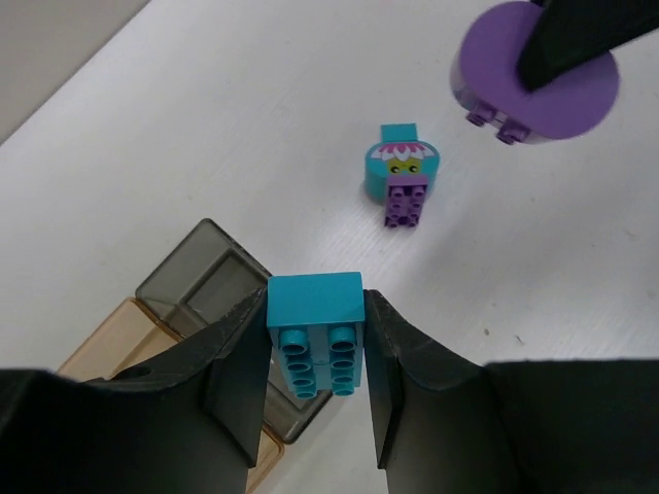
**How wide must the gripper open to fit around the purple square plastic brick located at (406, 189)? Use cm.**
2.9 cm

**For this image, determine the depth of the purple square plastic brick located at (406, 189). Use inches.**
12.4 in

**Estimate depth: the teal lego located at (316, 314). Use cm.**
12.6 cm

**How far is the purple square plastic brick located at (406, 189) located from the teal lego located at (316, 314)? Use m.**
0.210 m

